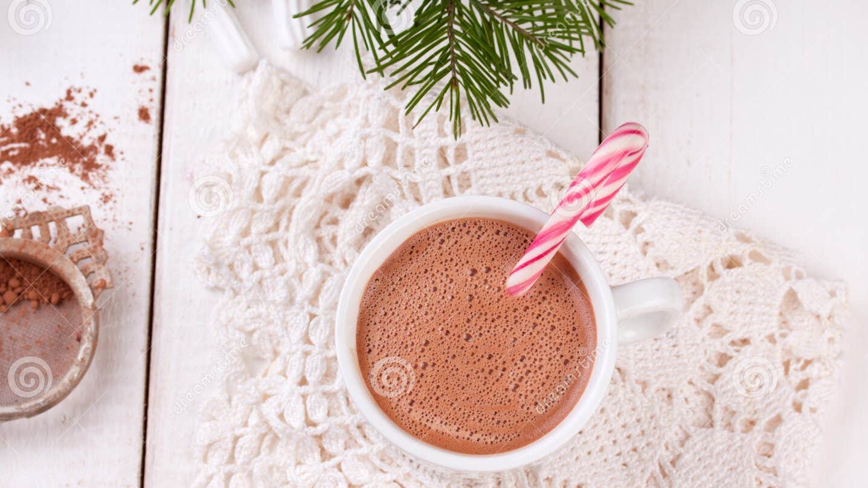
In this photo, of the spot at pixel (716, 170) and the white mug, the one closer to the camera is the white mug.
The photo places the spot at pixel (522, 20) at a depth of 42.8 cm.
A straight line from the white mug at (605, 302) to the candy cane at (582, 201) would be 3.4 cm long.
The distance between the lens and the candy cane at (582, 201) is 40.7 cm.
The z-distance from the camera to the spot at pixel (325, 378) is 46.5 cm.
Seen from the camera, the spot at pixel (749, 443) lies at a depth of 46.5 cm.
